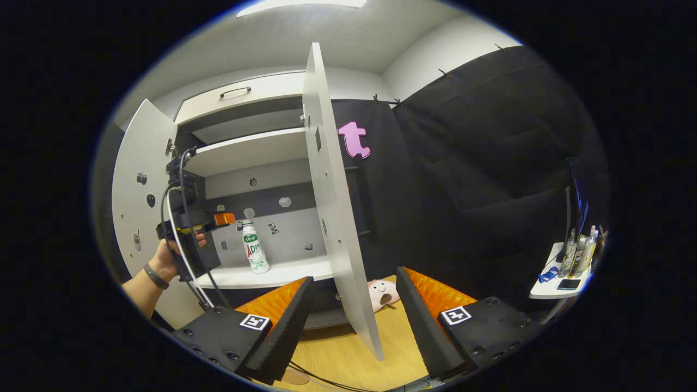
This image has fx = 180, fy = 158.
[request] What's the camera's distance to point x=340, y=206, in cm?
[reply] 20.4 centimeters
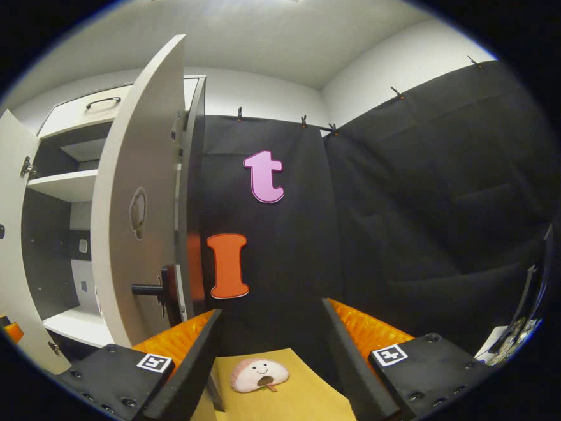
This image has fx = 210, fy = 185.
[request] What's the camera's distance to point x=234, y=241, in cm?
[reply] 86.2 centimeters
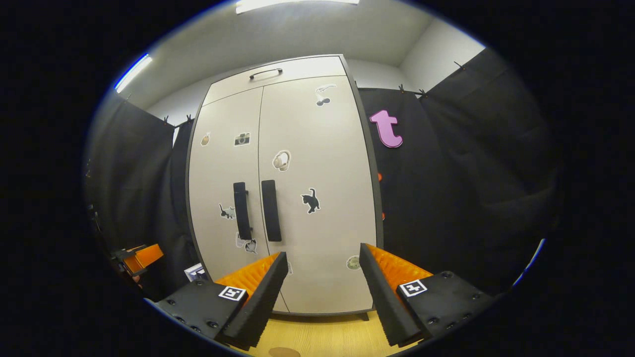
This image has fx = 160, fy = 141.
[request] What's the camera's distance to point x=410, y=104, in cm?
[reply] 91.0 centimeters
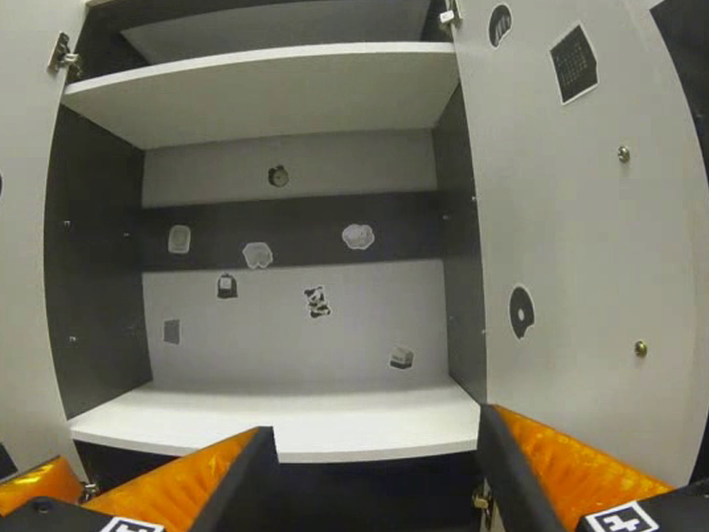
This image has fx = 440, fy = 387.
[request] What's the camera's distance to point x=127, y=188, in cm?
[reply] 63.0 centimeters
